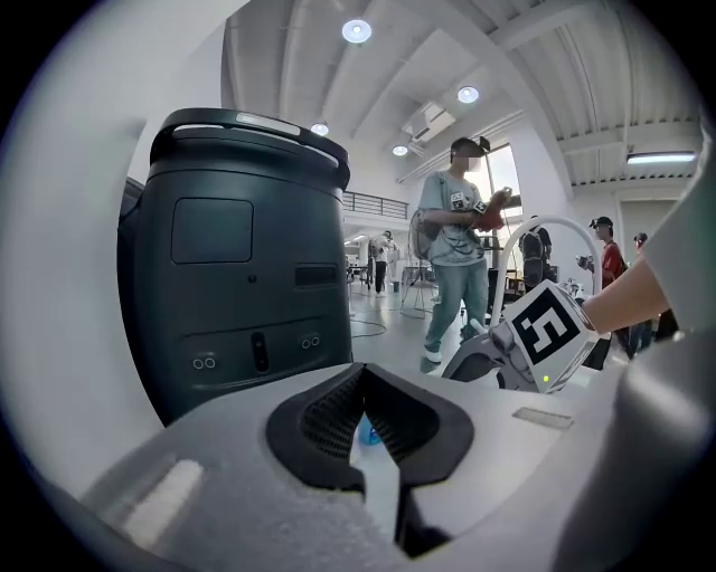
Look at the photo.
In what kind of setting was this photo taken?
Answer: It was taken indoors, in a spacious room with white walls and a high ceiling.
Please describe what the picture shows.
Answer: The picture is a wide-angle view past a gripper's dark jaws, showing a large dark machine on the left, a gloved hand bearing a black-and-white square marker on the right, and several people in the background.
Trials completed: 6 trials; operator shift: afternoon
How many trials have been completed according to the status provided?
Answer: 6 trials
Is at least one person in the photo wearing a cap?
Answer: Yes, a person standing in the background is wearing a dark cap.
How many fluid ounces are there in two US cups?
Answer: There are 16 US fluid ounces in two US cups.
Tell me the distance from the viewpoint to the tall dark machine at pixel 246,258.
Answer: 289 mm
